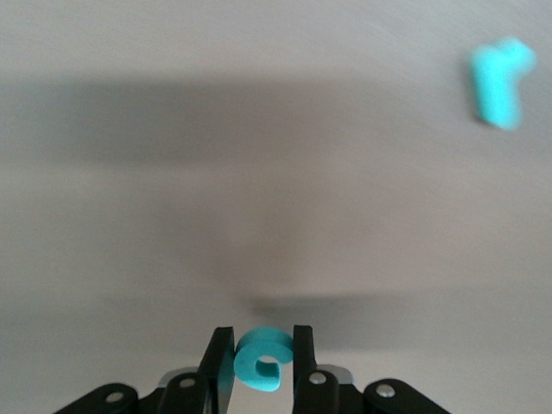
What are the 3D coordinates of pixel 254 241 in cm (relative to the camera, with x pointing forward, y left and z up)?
(16.1, 0.8, -1.4)

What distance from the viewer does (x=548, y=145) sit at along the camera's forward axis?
0.463ft

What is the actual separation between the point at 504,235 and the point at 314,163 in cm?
8.1

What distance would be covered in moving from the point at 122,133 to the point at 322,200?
0.08 metres

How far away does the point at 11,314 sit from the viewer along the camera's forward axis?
0.18 m

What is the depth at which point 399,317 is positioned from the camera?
0.559 feet

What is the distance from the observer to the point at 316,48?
13.4cm

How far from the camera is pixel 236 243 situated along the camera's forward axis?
0.531ft

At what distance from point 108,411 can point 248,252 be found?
7.5 centimetres

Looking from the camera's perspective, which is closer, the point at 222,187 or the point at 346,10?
the point at 346,10

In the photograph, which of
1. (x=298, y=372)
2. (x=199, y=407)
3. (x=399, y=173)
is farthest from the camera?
(x=399, y=173)

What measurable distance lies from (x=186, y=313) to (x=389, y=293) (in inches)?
3.46

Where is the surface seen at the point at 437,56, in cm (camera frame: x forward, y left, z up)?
(13.3, -5.5, 5.1)

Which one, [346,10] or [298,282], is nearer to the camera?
[346,10]

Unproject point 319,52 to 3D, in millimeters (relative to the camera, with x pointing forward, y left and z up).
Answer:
(135, -15, 53)

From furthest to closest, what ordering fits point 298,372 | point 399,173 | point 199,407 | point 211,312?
point 211,312
point 399,173
point 298,372
point 199,407

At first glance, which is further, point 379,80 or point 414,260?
point 414,260

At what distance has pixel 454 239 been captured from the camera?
0.512 ft

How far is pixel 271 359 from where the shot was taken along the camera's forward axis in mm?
164

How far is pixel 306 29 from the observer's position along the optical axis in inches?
5.20

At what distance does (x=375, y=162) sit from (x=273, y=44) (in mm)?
56

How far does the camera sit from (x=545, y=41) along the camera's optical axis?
12.9cm

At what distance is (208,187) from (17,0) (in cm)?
8.9
